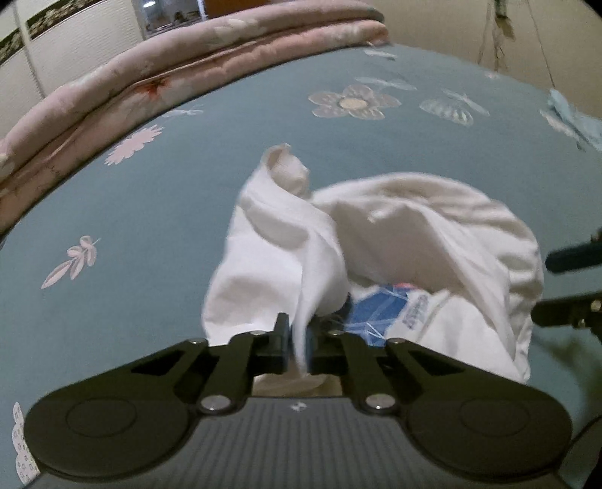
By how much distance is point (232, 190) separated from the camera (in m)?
0.34

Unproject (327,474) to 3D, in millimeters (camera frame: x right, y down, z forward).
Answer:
(5, 39, 38)

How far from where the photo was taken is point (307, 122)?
438 millimetres

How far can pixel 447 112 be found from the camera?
431 mm

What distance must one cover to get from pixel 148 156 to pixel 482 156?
572 millimetres

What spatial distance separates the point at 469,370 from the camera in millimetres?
64

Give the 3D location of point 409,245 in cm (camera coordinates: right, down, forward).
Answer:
(7.1, -0.6, 16.8)

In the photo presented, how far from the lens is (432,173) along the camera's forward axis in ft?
1.06

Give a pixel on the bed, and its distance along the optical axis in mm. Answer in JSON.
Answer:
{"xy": [150, 210], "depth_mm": 347}

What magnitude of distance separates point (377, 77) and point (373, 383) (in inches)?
27.58

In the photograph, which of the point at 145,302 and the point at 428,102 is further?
the point at 428,102

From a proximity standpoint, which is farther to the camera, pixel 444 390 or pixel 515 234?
pixel 515 234

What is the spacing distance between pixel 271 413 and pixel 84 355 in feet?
0.94

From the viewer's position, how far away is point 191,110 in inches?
22.05

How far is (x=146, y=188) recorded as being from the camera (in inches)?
15.02

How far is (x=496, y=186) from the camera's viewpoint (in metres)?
0.30

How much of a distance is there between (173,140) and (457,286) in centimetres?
52.6

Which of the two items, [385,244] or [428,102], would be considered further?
[428,102]
